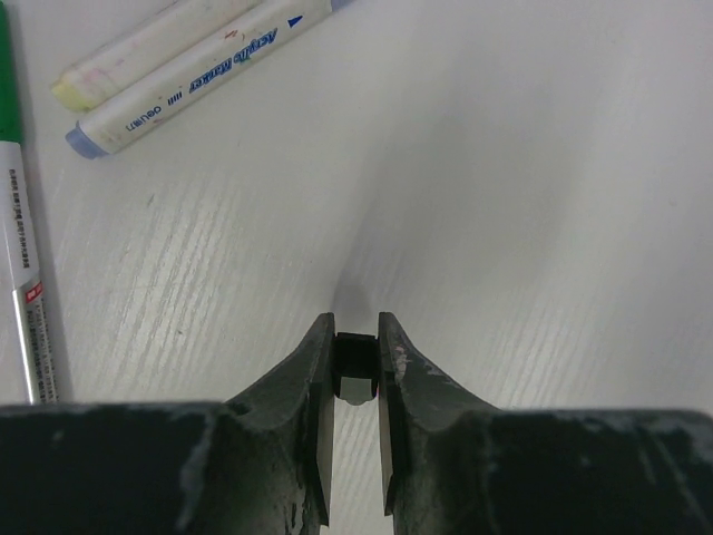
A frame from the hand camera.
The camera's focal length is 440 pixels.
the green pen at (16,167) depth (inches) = 5.2
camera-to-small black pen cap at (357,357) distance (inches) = 4.9
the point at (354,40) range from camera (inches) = 5.7
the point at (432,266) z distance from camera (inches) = 6.3
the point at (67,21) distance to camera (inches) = 5.3
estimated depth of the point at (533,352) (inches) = 6.6
